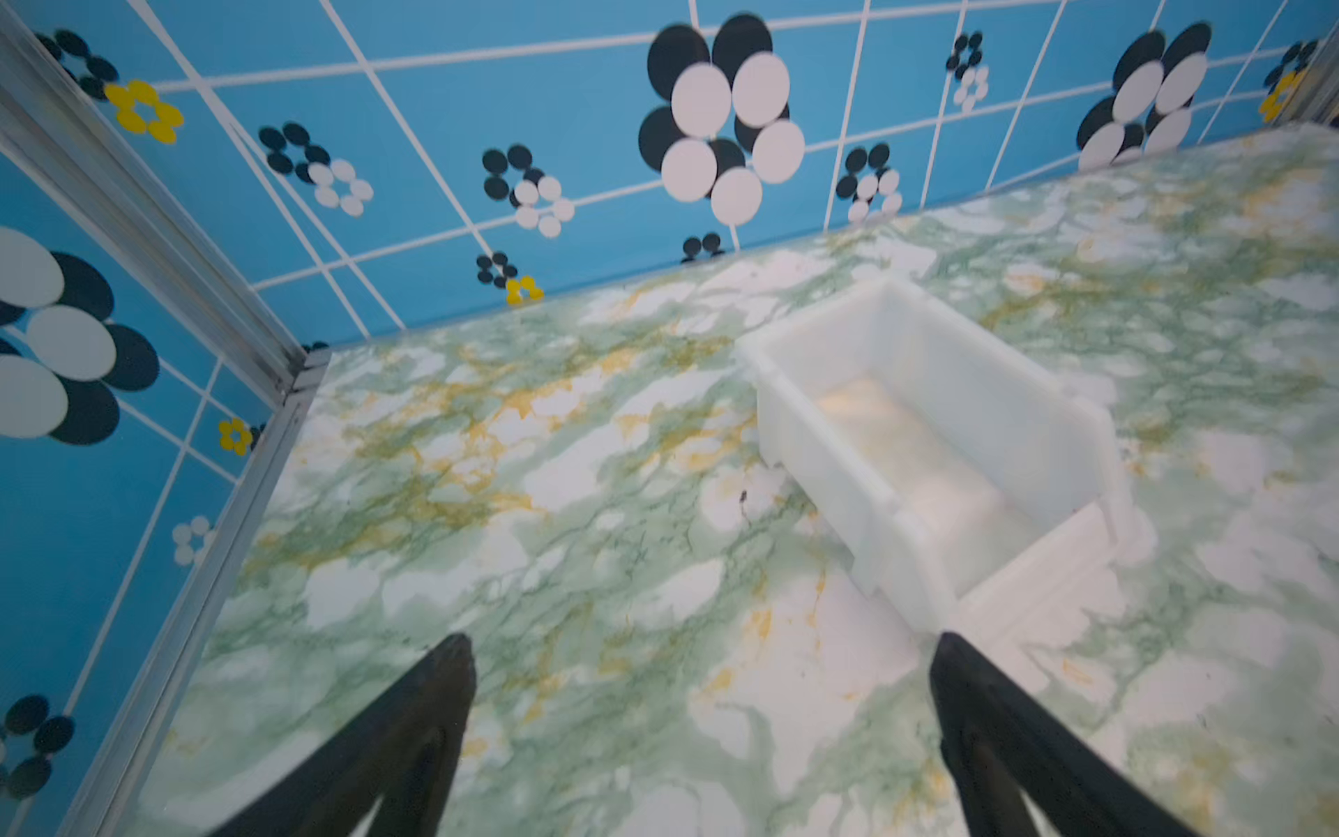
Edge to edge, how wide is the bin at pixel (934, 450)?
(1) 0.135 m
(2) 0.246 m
(1)

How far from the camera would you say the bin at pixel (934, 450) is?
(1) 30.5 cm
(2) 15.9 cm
(1)

